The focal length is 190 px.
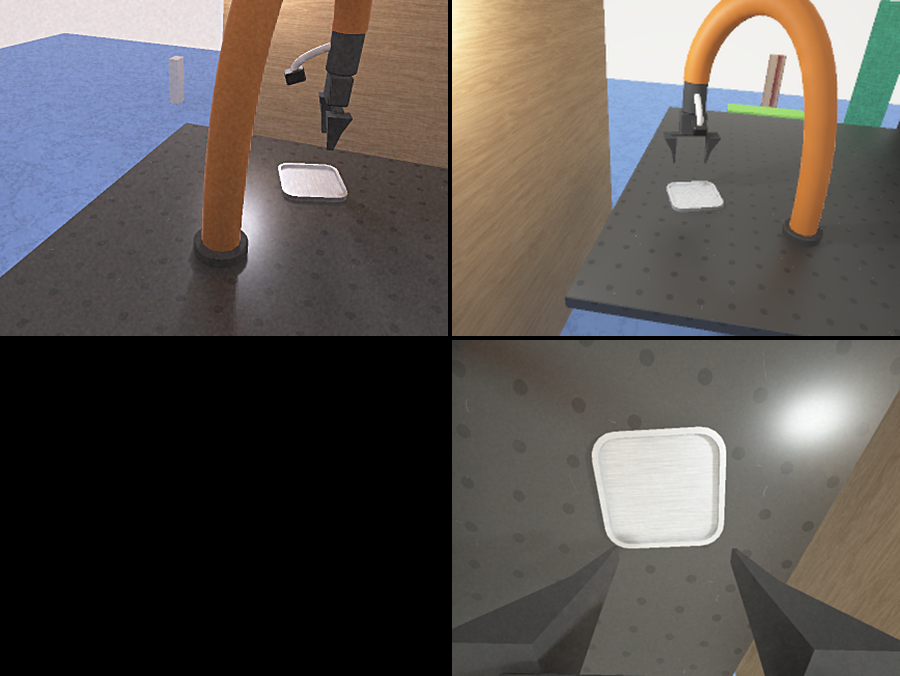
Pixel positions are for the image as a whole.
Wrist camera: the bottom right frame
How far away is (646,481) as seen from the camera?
0.211 meters

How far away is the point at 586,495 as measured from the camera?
0.220m

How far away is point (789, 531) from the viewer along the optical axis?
0.766 ft

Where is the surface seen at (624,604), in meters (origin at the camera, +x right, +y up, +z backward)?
(-0.074, -0.140, -0.273)

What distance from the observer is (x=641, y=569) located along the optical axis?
0.831 ft

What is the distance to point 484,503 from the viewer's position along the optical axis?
22.4 cm

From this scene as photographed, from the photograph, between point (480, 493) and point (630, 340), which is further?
point (480, 493)

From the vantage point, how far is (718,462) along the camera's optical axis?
204 mm

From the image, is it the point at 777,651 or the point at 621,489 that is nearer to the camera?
the point at 777,651

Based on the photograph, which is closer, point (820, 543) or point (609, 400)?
point (609, 400)

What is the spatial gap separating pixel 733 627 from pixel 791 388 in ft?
1.041

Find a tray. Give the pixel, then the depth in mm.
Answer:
(661, 486), 213 mm

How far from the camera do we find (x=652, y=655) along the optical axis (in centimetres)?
30.9

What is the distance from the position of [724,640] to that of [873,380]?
1.205ft

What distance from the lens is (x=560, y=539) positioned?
23.9 centimetres

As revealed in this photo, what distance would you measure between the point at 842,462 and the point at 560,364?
304 millimetres

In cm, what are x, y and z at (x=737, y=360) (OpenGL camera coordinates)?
(5.8, 13.8, -17.6)

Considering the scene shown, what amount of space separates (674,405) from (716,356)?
0.057 meters
